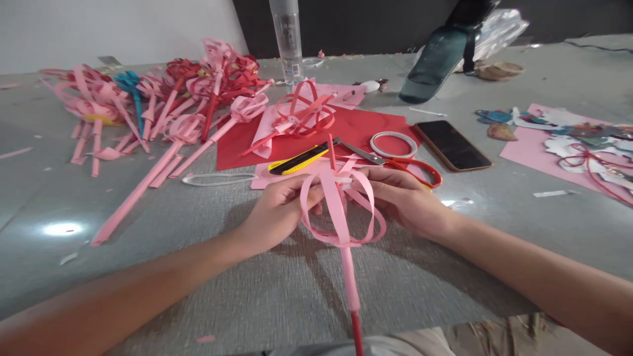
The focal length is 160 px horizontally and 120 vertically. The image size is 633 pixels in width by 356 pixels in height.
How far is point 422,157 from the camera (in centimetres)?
30.2

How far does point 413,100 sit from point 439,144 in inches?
6.64

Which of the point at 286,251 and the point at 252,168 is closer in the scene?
the point at 286,251

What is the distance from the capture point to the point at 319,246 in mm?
214

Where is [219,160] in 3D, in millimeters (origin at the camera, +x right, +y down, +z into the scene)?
(-190, -49, 308)

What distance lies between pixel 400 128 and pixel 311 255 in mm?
371

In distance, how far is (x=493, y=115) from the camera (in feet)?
1.205

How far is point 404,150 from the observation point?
310mm

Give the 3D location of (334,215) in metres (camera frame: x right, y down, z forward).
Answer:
(0.018, 0.046, 0.144)

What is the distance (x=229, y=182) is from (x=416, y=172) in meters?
0.336

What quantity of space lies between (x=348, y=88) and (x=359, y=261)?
0.524 meters

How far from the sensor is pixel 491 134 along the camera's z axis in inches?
13.17

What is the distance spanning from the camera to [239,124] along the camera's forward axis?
364 millimetres

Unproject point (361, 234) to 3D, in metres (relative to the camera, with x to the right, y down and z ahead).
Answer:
(0.066, 0.106, 0.222)

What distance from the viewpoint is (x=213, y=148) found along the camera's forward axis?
326mm

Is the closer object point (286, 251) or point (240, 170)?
point (286, 251)

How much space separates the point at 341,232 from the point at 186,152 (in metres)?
0.367

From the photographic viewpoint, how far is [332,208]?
0.144m

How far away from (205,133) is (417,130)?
0.458 meters

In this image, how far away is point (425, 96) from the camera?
1.273 feet
